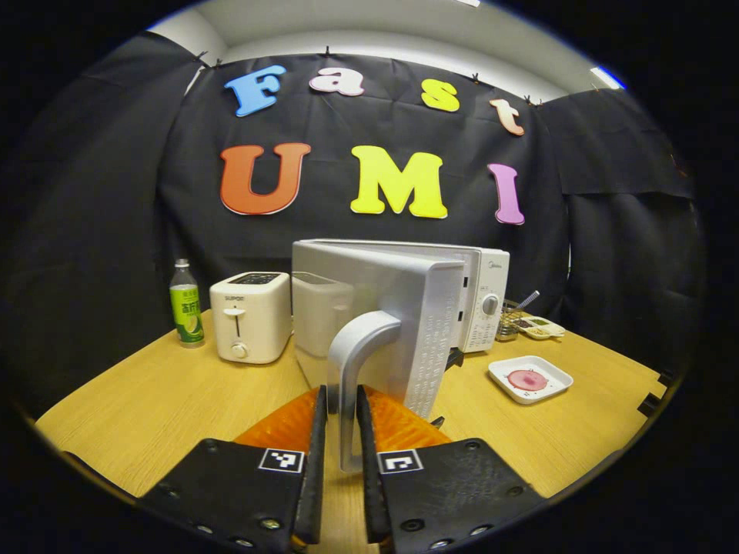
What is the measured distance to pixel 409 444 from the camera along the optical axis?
76 millimetres

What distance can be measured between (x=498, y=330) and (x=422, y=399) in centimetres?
50.1

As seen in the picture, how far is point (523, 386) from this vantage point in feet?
1.05

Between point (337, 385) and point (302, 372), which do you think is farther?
point (302, 372)

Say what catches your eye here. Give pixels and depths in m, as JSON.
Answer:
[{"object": "white microwave oven", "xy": [479, 296], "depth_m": 0.426}, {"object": "wooden table", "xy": [168, 400], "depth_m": 0.219}, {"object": "white square plate", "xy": [530, 378], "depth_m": 0.344}, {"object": "cream toaster", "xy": [249, 316], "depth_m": 0.355}, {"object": "divided dish", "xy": [539, 327], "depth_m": 0.565}, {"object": "green-labelled bottle", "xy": [186, 303], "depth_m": 0.371}]

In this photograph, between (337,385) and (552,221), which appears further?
(552,221)

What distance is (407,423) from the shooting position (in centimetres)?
9.2

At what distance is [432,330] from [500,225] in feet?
2.88

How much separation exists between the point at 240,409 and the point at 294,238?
0.58m

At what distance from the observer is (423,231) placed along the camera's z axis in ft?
2.66

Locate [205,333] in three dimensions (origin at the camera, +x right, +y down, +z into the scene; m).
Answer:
(-0.379, 0.150, 0.465)

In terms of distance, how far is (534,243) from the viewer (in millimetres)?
853

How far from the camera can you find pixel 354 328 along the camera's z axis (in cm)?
12.4

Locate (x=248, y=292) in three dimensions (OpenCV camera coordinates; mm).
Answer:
(-190, 27, 353)

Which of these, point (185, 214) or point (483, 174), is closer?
point (185, 214)

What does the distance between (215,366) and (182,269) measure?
0.22 meters

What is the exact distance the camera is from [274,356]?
38.9 cm

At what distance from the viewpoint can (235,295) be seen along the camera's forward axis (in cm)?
34.8
